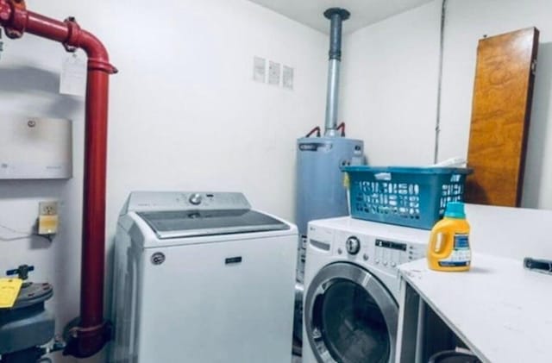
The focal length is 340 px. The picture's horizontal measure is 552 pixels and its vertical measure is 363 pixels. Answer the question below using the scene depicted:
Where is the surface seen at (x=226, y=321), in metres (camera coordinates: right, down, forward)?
(-0.23, 0.64, 1.55)

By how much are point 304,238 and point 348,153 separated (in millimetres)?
683

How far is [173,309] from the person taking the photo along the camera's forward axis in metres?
1.41

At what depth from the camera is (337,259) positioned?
163 cm

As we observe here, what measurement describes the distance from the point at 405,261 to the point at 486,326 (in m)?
0.62

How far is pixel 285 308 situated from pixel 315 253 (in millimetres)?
331

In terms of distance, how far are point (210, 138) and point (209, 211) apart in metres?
0.53

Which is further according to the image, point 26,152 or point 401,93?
point 401,93

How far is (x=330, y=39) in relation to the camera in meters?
2.50

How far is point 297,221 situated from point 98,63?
5.33 ft

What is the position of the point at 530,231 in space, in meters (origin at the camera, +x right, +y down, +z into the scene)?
(1.05, 0.21, 1.40)

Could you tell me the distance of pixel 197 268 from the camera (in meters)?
1.45

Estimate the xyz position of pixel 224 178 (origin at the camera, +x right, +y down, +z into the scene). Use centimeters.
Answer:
(-35, -2, 227)

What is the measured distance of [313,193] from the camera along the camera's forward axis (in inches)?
93.4

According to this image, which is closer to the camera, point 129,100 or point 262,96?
point 129,100

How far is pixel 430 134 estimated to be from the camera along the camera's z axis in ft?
7.43

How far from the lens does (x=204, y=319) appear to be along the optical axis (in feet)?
4.88

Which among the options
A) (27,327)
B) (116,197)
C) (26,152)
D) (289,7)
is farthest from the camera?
(289,7)

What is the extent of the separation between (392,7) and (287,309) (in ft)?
6.99

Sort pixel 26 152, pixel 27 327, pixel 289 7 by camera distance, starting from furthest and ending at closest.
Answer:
pixel 289 7 → pixel 26 152 → pixel 27 327

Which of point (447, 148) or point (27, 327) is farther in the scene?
point (447, 148)

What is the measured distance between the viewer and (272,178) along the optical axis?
2527mm

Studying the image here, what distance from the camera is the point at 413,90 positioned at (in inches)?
93.2
